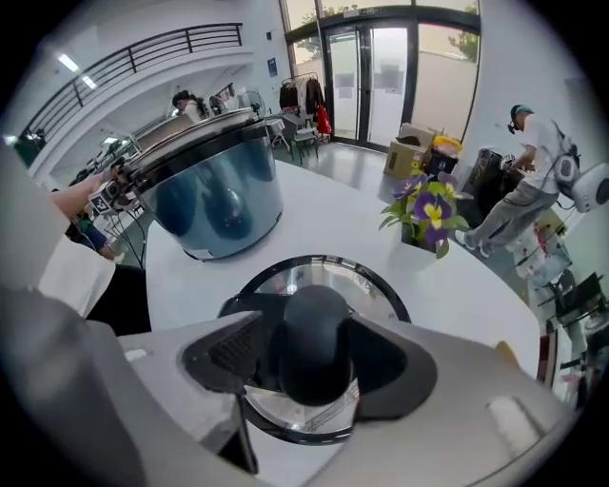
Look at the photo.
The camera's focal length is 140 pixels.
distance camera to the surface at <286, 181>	43.7 cm
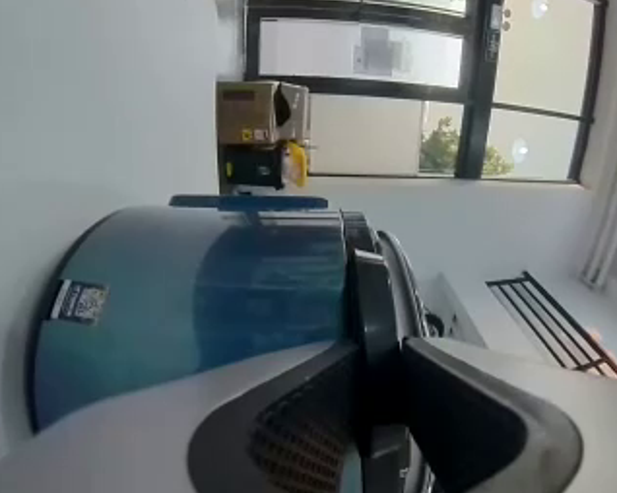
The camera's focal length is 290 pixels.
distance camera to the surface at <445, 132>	296.4 cm
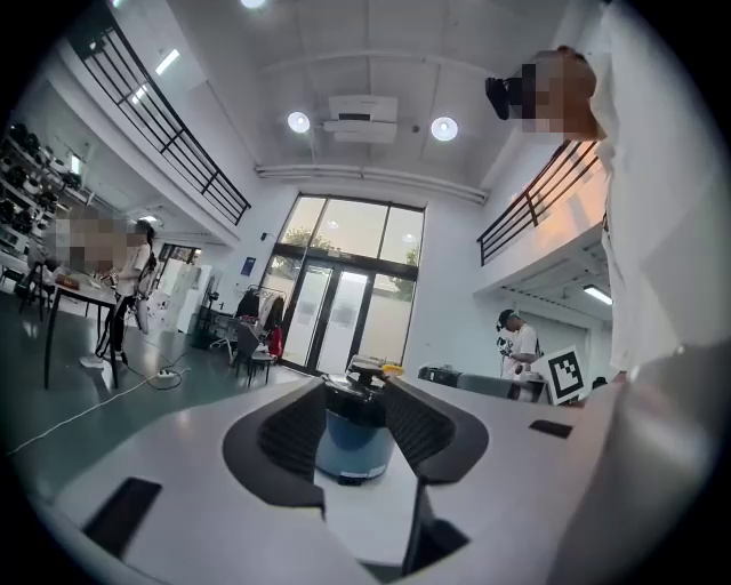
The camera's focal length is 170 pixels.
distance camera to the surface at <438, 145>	348.8 cm
